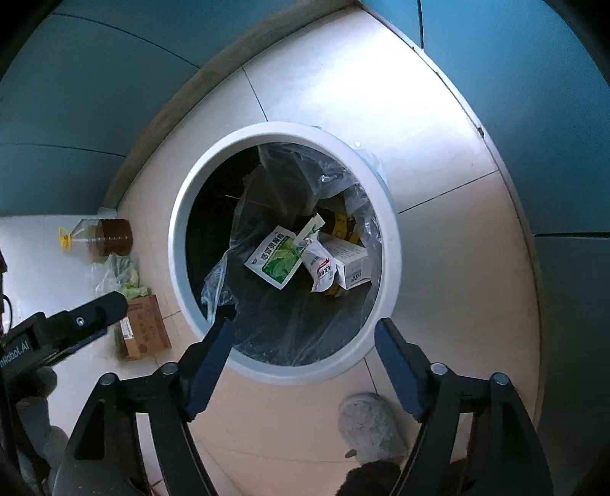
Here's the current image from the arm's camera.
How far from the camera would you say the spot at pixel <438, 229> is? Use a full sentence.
As far as I can tell, the spot at pixel <438, 229> is 27.9 centimetres from the camera.
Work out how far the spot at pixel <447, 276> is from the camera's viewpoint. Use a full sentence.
The scene depth at the spot at pixel <447, 276> is 27.8 centimetres.
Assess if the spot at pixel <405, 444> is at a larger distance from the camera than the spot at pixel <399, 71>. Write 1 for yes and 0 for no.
1
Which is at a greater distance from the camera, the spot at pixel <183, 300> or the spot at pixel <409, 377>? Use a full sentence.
In this photo, of the spot at pixel <183, 300> and the spot at pixel <409, 377>, the more distant one is the spot at pixel <183, 300>.
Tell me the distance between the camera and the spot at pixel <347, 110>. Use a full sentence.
Seen from the camera, the spot at pixel <347, 110> lies at a depth of 31.4 centimetres.
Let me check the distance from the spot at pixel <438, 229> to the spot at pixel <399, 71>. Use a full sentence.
As the crow flies, the spot at pixel <438, 229> to the spot at pixel <399, 71> is 25.9 centimetres.
